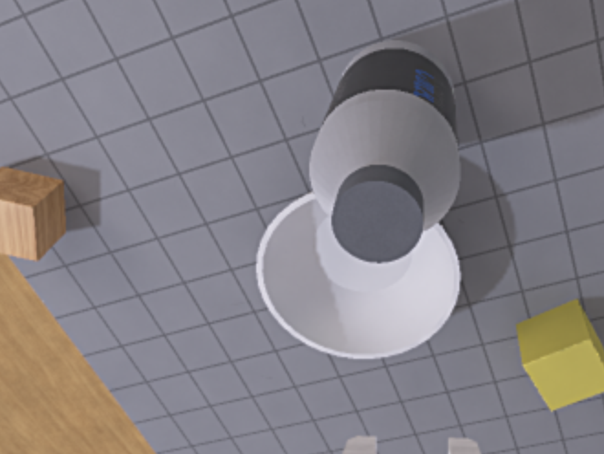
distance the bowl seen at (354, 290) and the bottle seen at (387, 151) roughly 6.4 inches
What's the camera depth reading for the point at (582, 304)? Roughly 14.1 inches from the viewpoint.
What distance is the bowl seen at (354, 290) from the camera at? 14.7 inches.
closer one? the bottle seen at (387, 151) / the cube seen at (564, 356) I'd say the bottle.
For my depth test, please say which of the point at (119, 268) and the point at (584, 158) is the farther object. Looks like the point at (119, 268).
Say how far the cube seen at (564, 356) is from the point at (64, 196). 11.1 inches
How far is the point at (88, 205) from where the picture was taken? Roughly 15.0 inches.
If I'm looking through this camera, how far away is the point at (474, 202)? Roughly 13.4 inches.
